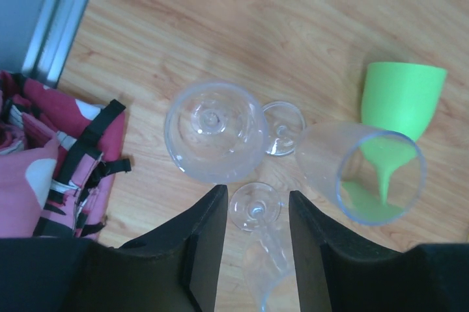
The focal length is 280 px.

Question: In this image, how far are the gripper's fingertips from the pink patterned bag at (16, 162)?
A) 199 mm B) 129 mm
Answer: A

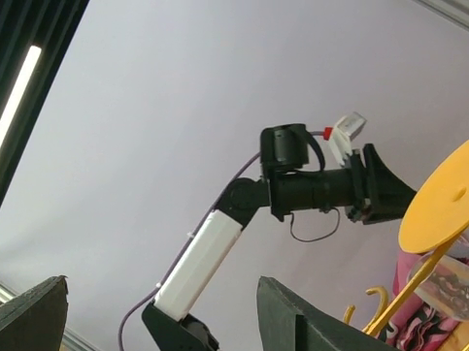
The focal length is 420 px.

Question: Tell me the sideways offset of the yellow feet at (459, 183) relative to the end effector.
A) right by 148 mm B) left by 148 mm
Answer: A

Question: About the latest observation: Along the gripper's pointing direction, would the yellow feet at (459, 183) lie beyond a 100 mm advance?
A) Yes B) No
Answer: B

